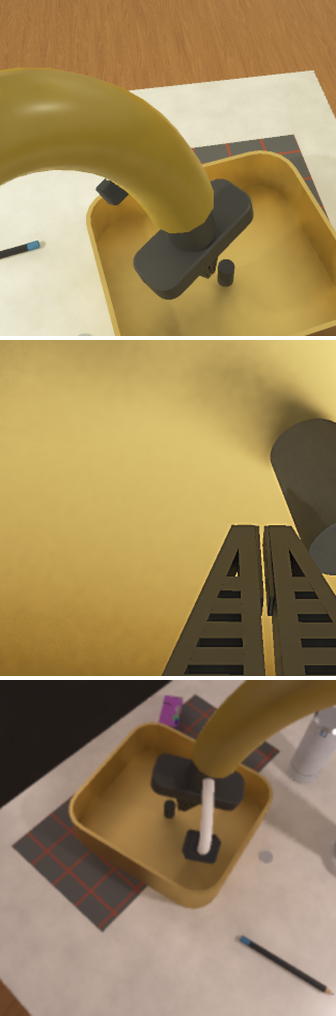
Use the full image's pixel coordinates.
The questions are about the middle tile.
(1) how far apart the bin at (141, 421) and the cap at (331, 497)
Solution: 1.6 inches
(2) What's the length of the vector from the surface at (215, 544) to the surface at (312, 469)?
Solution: 1.7 inches
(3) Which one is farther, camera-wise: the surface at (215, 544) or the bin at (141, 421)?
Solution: the surface at (215, 544)
